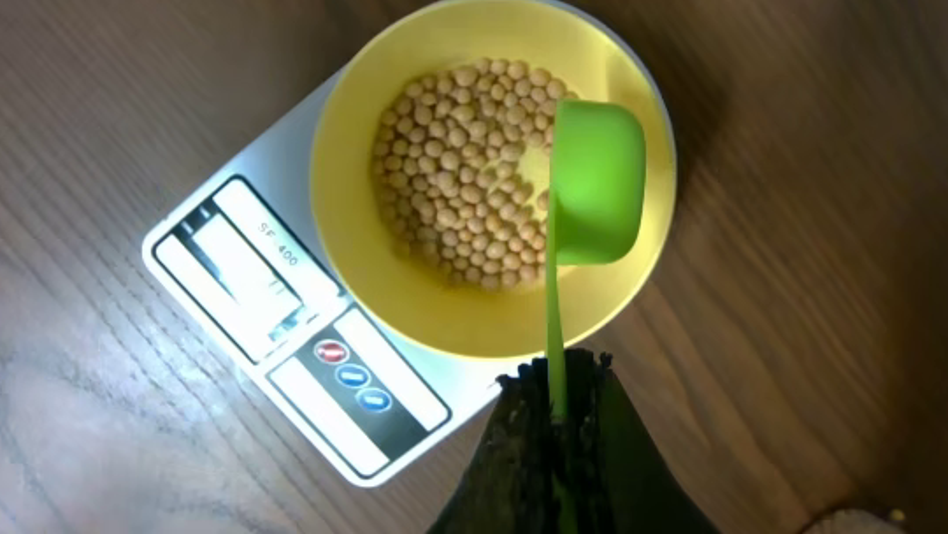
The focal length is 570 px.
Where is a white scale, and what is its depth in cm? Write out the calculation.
Position in the image: (376, 394)
Edges: (233, 160), (455, 427)
Span in the image = √((455 - 233)² + (427 - 160)²) = 347 px
True span ≈ 15.1 cm
Distance from the camera = focal length · true span / span in the image = 570 · 15.1 / 347 = 24.8 cm
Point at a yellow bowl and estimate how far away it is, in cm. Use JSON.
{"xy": [511, 25], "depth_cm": 19.6}
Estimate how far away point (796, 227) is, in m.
0.287
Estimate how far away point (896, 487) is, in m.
0.306
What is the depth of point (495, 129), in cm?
22.1
